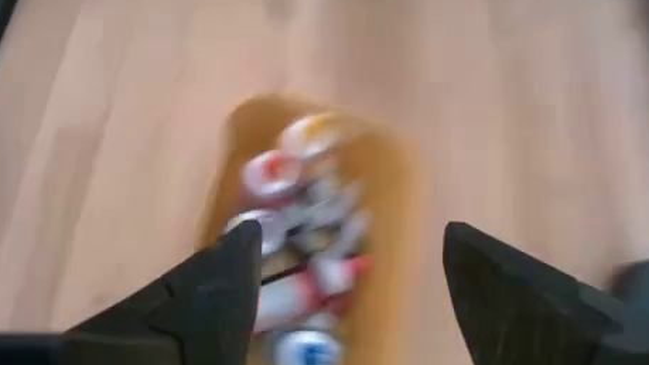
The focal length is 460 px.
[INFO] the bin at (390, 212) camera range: 35 cm
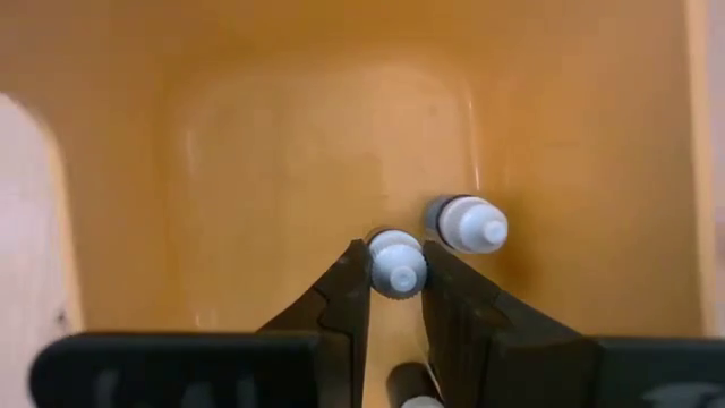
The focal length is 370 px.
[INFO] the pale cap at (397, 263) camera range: 9 cm
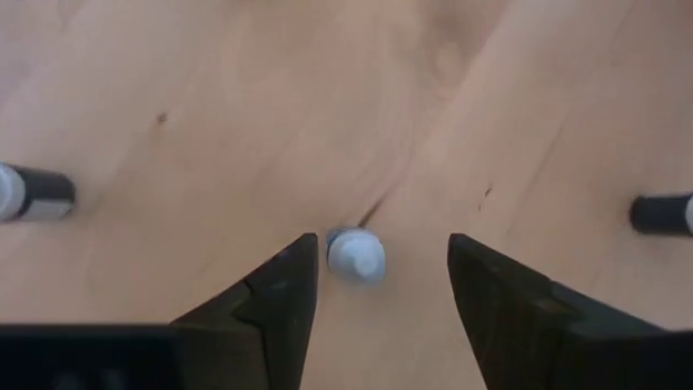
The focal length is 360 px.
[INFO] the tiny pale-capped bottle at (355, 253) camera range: 12 cm
